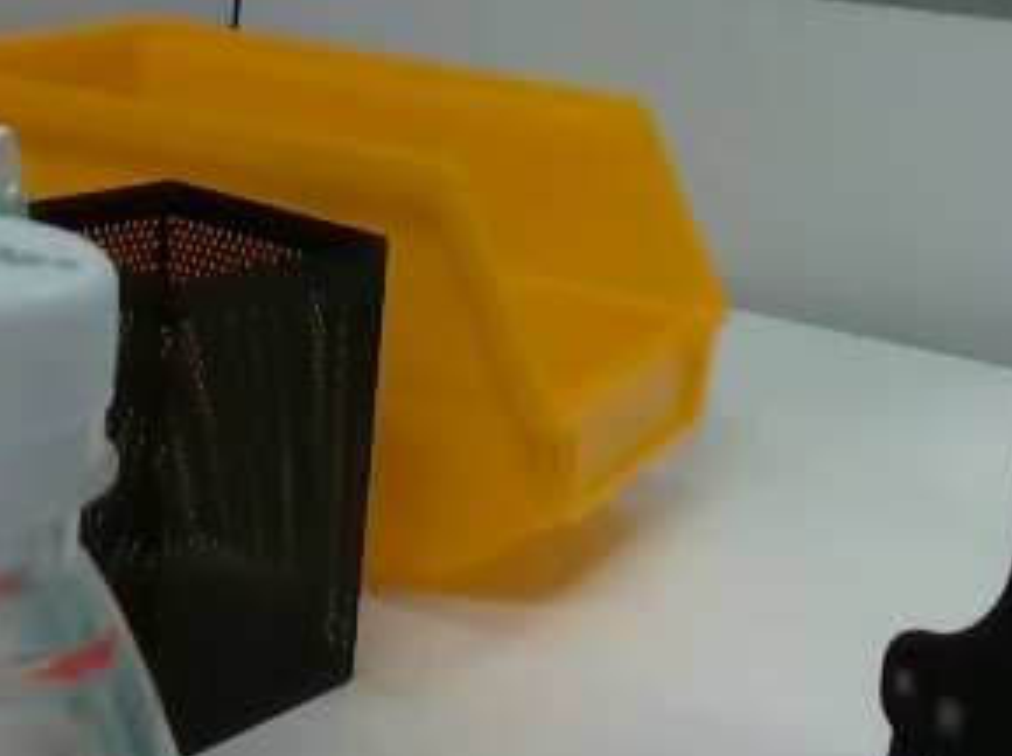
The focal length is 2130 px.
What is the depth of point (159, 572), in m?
0.444
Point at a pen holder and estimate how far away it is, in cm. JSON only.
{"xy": [225, 530], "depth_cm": 45.7}
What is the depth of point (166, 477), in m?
0.440
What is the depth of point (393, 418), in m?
0.548
